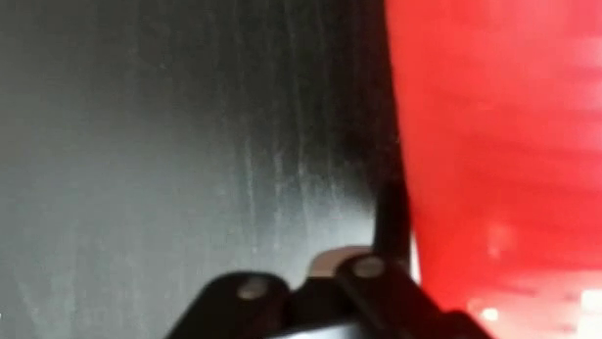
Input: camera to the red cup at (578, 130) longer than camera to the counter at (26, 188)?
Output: nope
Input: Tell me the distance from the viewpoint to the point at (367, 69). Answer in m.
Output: 0.174
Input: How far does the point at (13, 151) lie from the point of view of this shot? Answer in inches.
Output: 7.1
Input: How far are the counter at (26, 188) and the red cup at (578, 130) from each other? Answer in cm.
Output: 13.1
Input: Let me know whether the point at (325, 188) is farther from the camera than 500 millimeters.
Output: nope
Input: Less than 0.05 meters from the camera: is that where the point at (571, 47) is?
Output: nope
